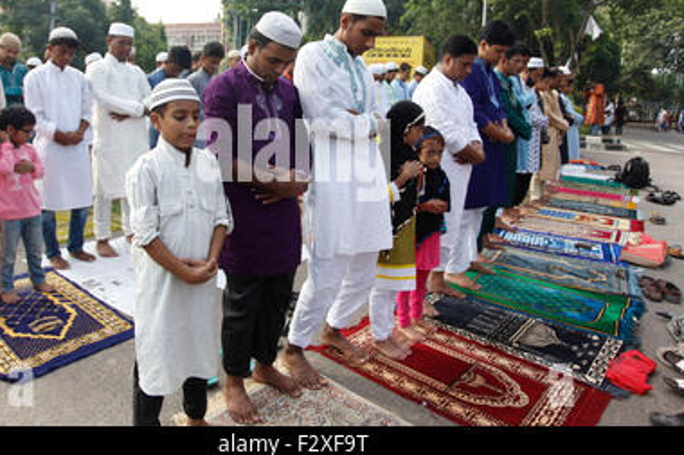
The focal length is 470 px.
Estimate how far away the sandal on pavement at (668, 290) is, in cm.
395.5
